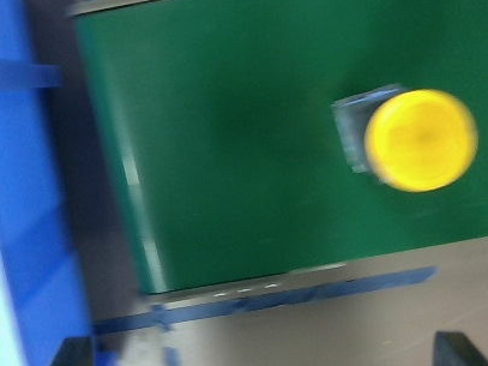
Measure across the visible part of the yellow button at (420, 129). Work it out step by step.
Actual span ≈ 4.4 cm
Endpoints: (420, 90), (420, 191)
Span in pixels = 191 - 90 = 101 px
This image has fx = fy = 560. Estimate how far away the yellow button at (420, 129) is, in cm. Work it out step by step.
Depth = focal length · actual span / span in pixels = 560 · 4.4 / 101 = 24.4 cm
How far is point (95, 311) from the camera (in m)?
0.372
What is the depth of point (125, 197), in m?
0.291
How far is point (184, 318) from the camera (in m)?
0.372
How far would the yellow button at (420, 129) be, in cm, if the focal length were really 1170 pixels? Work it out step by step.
Depth = focal length · actual span / span in pixels = 1170 · 4.4 / 101 = 51.0 cm
